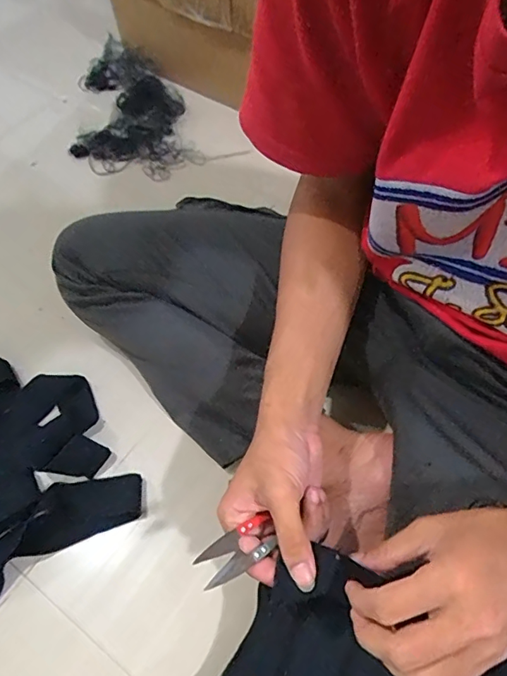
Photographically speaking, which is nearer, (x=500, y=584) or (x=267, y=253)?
(x=500, y=584)

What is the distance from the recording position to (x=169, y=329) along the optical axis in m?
0.535

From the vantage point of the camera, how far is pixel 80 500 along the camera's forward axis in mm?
535

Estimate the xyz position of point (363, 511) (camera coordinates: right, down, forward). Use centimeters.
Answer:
(10.4, 16.5, 46.1)

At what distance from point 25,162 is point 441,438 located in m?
0.775

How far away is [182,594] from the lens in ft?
1.619

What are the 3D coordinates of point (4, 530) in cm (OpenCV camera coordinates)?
(-26.5, 20.4, 51.4)

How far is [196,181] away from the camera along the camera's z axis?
2.706 ft

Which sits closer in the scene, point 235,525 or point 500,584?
point 500,584

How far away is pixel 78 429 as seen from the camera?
0.572m

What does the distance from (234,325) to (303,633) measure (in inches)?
11.61

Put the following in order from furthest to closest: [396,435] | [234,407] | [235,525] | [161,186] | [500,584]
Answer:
1. [161,186]
2. [234,407]
3. [396,435]
4. [235,525]
5. [500,584]

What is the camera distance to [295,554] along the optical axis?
34.2cm

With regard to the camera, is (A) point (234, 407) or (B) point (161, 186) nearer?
(A) point (234, 407)

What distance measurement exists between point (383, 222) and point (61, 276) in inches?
14.61

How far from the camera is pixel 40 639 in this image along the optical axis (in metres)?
0.480

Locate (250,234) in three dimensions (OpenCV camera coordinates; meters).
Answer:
(-0.003, -0.120, 0.559)

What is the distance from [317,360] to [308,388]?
0.027 m

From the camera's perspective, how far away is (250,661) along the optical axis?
417 mm

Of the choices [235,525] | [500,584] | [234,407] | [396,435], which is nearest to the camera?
[500,584]

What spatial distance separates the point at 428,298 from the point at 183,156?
548 mm

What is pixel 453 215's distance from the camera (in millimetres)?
322

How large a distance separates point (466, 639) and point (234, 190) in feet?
2.478
